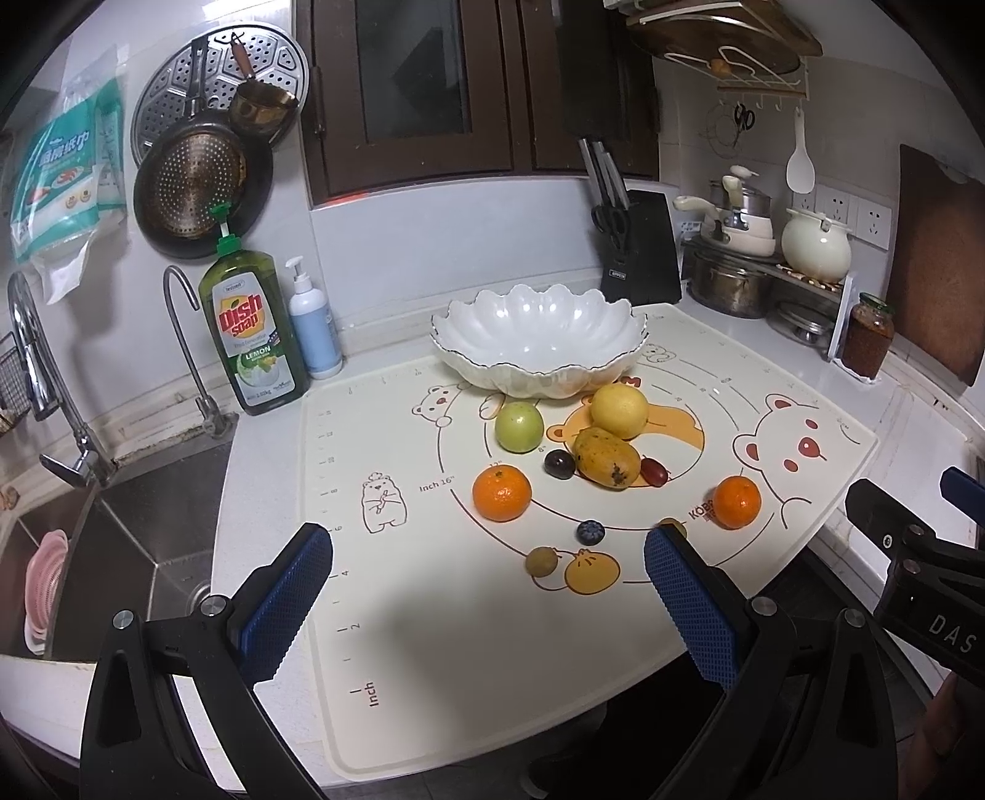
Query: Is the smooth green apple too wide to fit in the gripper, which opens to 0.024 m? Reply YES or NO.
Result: YES
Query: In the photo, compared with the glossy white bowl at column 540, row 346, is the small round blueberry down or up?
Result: down
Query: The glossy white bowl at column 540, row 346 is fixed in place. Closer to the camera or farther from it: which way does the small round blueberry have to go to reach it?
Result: farther
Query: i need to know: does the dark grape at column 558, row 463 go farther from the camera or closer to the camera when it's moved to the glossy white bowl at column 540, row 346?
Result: farther
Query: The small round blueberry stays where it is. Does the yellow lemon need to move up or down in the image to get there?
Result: down
